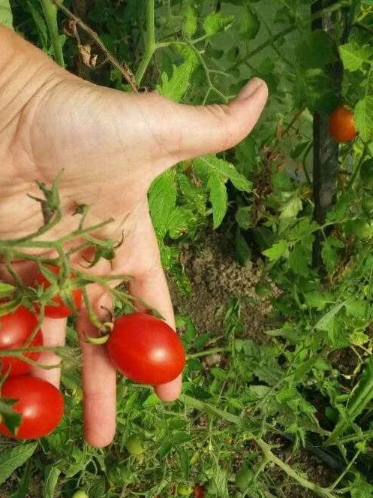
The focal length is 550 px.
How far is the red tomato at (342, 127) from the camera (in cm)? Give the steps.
Edge pixels: (342, 106), (342, 143)
Actual size ~ 2.4 cm
Size in pixels = 143 - 106 = 37 px
Distance from the camera = focal length * actual size / size in pixels = 550 * 2.4 / 37 = 35.7 cm
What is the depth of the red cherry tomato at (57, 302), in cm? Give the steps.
Edge pixels: (55, 265), (55, 319)
Actual size ~ 2.3 cm
Size in pixels = 319 - 265 = 54 px
Distance from the camera = focal length * actual size / size in pixels = 550 * 2.3 / 54 = 23.4 cm
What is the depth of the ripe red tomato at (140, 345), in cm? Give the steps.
Edge pixels: (105, 350), (184, 350)
Actual size ~ 3.5 cm
Size in pixels = 184 - 105 = 79 px
Distance from the camera = focal length * actual size / size in pixels = 550 * 3.5 / 79 = 24.4 cm
